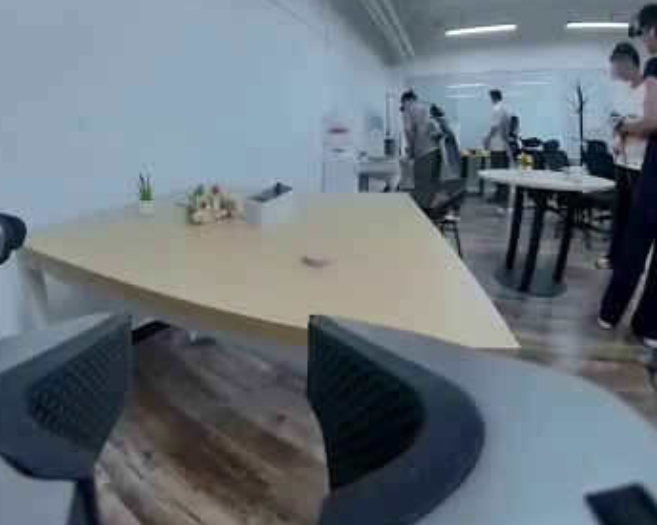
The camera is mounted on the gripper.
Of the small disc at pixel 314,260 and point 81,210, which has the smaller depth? the small disc at pixel 314,260
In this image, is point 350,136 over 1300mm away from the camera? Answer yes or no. yes
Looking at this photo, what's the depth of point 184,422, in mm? 980mm
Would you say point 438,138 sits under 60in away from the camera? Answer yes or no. no
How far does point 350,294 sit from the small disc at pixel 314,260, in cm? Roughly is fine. 11cm
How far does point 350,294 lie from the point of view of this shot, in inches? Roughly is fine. 17in
